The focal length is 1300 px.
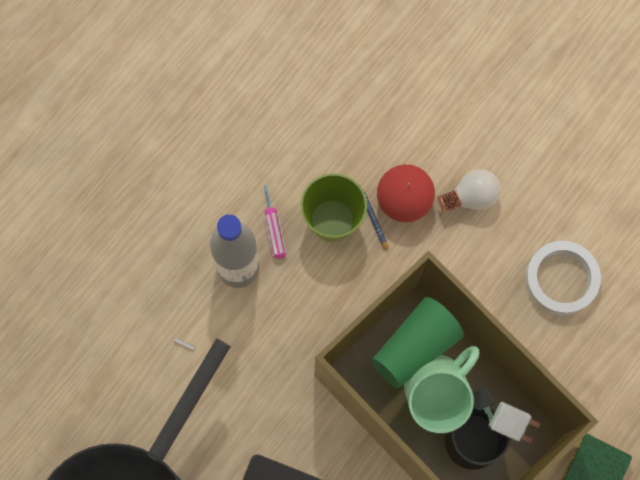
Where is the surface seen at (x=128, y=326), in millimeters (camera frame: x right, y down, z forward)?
(-266, 120, 1808)

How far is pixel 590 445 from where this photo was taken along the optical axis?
1751 millimetres

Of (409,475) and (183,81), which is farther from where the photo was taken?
(183,81)

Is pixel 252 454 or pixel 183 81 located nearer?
pixel 252 454

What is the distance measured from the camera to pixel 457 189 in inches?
71.67

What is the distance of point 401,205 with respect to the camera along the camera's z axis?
70.27 inches

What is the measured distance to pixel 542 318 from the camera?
1.818 meters

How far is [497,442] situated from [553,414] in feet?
0.283

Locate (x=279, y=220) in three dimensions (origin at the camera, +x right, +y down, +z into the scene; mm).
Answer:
(-57, -27, 1834)

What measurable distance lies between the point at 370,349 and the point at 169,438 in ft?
1.037

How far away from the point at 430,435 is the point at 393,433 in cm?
17.9

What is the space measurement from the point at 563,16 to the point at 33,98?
787mm

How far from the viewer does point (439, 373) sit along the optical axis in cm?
169.0

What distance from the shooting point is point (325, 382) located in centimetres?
174.3

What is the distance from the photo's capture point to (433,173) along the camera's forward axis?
1.866 metres

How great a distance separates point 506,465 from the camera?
1765 mm

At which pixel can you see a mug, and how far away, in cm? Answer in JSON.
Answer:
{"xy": [442, 392], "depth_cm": 169.5}
